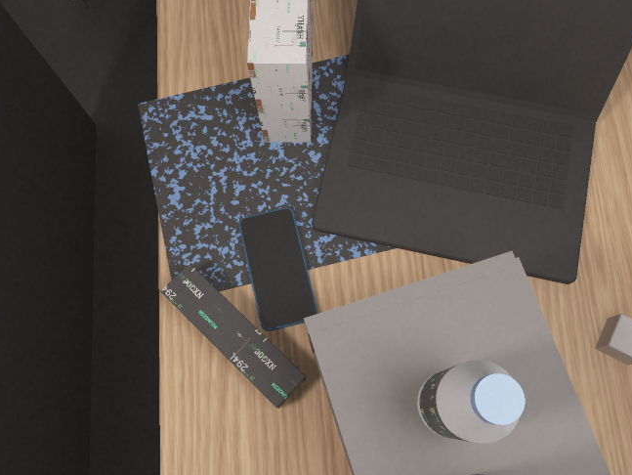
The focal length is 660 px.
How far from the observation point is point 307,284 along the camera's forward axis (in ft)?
2.569

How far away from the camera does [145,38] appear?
169.4cm

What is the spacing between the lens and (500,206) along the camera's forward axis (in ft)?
2.627

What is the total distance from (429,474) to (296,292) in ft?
0.949

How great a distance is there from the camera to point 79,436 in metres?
1.379

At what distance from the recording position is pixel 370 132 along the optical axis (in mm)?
827

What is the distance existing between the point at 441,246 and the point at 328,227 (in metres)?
0.135

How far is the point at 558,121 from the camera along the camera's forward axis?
828 mm

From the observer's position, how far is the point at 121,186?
1590 millimetres

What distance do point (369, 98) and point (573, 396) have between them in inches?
17.34

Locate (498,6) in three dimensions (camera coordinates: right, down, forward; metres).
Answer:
(0.207, -0.262, 0.752)

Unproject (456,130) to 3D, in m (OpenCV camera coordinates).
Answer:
(0.175, -0.133, 0.827)

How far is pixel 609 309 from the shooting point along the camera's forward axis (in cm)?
78.1

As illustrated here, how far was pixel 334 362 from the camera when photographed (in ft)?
1.888

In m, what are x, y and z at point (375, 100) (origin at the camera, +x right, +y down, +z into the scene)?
(0.076, -0.174, 0.840)
